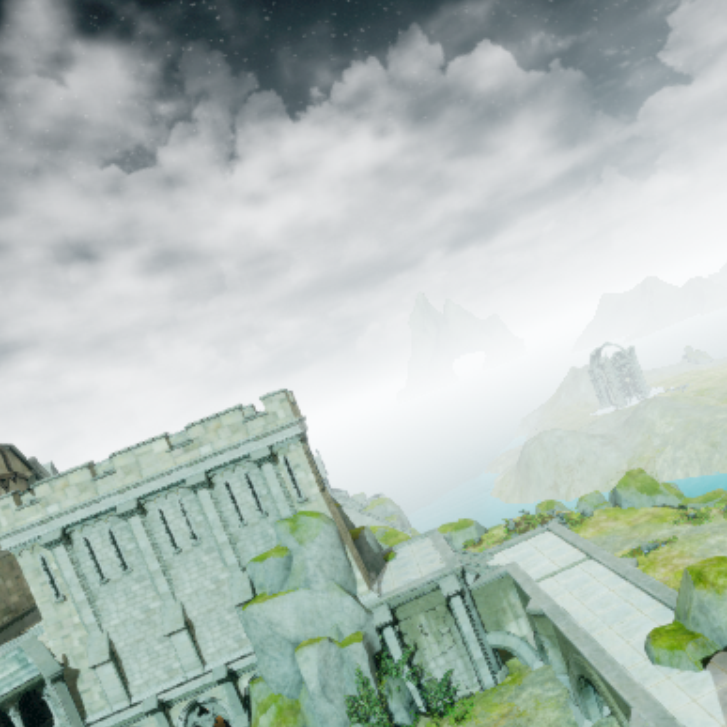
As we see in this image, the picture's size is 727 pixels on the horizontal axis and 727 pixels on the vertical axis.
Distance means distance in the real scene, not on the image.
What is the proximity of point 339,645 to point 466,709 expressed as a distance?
6.96 m

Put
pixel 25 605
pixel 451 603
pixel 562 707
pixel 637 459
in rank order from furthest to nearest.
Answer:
pixel 637 459, pixel 25 605, pixel 451 603, pixel 562 707

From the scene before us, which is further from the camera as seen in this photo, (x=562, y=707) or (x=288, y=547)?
(x=288, y=547)

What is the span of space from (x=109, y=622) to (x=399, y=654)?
13.2m

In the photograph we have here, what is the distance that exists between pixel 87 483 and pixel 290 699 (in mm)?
13389

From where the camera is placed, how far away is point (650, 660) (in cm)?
1654

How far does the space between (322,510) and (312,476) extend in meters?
1.68

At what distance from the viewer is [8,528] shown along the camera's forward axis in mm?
28490

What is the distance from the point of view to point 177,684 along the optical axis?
90.1 feet

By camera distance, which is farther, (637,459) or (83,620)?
(637,459)

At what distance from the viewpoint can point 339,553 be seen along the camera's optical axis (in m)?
27.9

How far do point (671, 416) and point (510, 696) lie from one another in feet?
196

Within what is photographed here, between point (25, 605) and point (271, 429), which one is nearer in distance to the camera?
point (271, 429)

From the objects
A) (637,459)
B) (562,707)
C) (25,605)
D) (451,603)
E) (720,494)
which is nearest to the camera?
(562,707)

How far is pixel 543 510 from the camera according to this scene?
50.7m

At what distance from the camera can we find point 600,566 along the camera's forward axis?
80.7 feet

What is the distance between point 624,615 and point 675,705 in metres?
5.58

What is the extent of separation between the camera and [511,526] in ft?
150

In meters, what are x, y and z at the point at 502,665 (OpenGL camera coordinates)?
(6.95, -15.08, -28.10)

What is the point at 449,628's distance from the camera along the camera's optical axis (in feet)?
91.4

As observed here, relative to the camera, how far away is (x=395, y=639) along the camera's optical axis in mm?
27449

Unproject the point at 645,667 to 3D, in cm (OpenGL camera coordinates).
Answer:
(844, -915, -1641)

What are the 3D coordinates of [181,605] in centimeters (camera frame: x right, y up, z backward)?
(-814, -1127, -2811)
